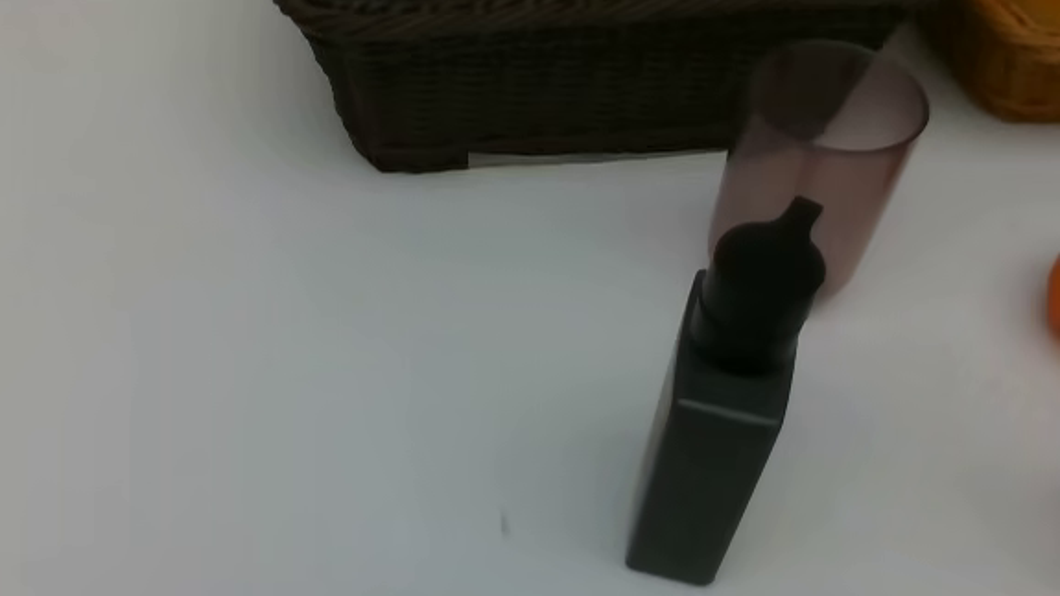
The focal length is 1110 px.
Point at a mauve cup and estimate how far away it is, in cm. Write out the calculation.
Location: (836, 120)
Endpoints: (742, 133), (892, 189)
Size in pixels = √((892 - 742)² + (189 - 133)²) = 160 px
True size ≈ 6.2 cm
Distance from the camera = focal length · true size / size in pixels = 1110 · 6.2 / 160 = 43.0 cm
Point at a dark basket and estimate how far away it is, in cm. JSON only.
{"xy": [452, 58], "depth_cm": 46.9}
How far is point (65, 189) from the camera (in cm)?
51.7
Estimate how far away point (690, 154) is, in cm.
55.3
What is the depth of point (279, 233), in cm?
50.8
